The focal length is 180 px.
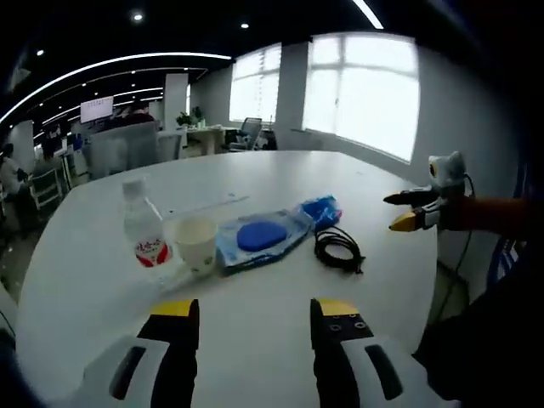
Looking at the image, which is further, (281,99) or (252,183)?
(281,99)

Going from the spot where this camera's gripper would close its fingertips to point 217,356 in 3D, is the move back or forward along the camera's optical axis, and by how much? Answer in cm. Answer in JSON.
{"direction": "forward", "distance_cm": 4.5}

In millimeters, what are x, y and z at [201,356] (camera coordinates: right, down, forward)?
(-79, 177, 165)

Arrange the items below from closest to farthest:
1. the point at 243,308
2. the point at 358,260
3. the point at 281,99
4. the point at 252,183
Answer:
the point at 243,308
the point at 358,260
the point at 252,183
the point at 281,99

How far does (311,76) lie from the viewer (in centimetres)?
211.3

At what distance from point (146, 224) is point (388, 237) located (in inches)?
19.83

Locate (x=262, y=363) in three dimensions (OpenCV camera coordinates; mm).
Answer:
(-3, 180, 166)

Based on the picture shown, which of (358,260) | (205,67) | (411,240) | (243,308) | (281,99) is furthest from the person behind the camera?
(205,67)

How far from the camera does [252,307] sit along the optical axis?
237 mm

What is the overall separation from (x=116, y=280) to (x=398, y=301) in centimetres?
51.3

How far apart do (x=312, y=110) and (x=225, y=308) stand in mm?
2874

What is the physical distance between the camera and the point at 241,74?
3.328m

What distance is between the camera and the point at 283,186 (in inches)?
23.27

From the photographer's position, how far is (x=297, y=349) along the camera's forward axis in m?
0.182

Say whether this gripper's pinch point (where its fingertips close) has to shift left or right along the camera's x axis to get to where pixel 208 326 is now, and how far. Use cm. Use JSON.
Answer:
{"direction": "left", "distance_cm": 7.3}

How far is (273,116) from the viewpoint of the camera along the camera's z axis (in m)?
3.024

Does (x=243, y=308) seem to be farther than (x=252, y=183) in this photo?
No

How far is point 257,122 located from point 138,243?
9.453 ft

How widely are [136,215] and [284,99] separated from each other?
10.599 feet

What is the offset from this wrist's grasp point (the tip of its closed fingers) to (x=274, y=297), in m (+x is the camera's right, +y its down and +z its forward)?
(0.017, 0.072, 0.129)

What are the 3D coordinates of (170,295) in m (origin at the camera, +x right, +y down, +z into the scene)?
(-0.149, 0.126, 0.238)

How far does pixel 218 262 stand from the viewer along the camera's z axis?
307 millimetres

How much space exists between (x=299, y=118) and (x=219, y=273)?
2863 millimetres

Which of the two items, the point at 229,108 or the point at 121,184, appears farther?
the point at 229,108

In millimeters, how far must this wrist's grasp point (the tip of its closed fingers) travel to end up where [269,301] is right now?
145

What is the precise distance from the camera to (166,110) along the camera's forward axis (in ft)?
13.118

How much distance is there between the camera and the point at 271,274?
0.958 feet
